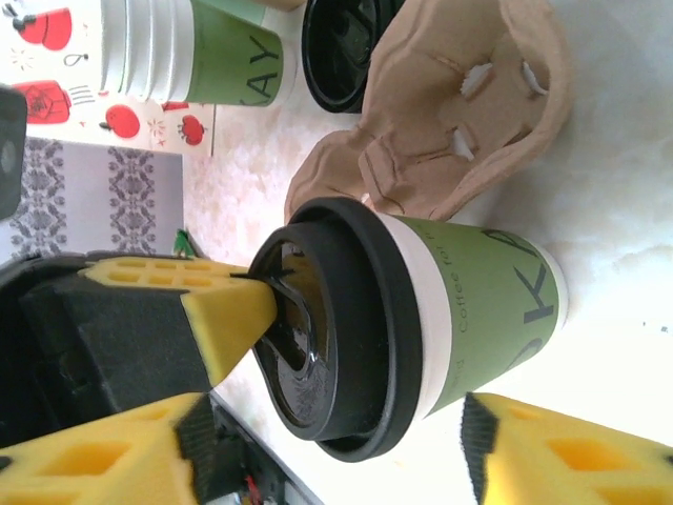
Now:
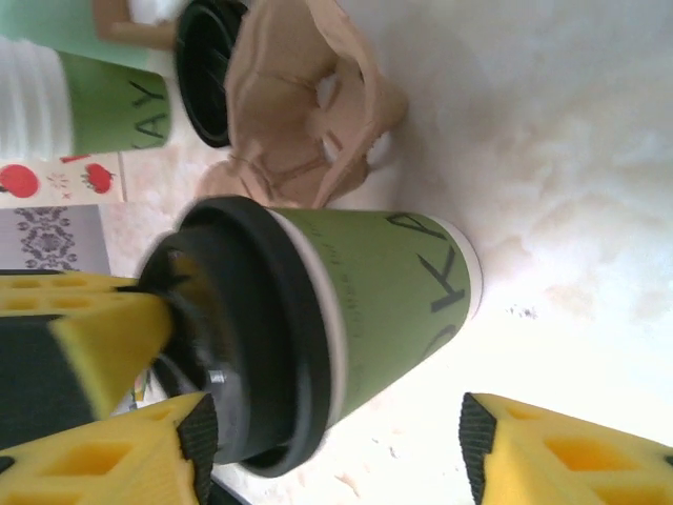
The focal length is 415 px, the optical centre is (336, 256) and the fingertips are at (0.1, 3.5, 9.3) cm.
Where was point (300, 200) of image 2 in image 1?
[424, 189]
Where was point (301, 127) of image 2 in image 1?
[435, 112]
